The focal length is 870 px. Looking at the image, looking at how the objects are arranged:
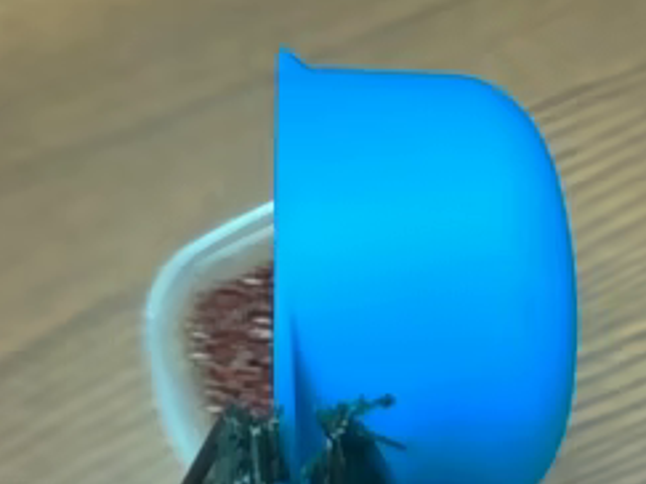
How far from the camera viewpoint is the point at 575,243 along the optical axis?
0.427m

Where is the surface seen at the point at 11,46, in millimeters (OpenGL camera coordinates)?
(-190, 120, -515)

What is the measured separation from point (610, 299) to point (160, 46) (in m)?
0.285

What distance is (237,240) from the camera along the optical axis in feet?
1.235

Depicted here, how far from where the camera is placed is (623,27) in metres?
0.464

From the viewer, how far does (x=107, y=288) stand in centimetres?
45.1

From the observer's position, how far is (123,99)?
49.1 cm

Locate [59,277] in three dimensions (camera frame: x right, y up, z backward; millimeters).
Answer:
(-138, -18, -457)

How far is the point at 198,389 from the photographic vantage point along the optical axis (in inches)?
14.62

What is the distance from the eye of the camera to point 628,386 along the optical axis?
401 mm

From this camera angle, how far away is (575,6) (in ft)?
1.551

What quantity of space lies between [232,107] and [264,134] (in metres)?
0.026

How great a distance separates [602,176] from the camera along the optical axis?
0.436m

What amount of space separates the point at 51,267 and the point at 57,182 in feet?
0.163

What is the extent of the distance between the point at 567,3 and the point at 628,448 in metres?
0.238

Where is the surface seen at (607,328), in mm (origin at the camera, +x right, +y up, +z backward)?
(133, -39, -411)
